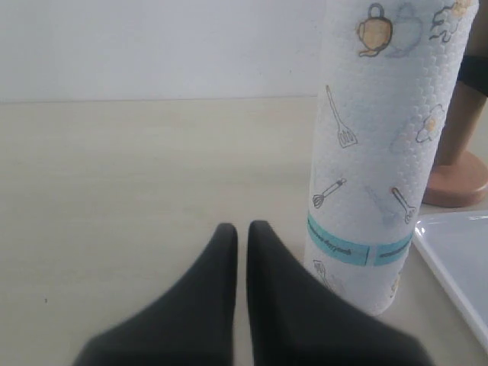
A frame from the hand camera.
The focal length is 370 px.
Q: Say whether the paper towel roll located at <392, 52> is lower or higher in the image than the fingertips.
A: higher
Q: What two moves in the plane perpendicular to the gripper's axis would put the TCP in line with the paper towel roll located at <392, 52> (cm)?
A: right: 7.4 / up: 5.8
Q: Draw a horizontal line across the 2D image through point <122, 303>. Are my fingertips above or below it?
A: above
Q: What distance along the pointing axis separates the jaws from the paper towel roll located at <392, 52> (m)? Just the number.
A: 0.099
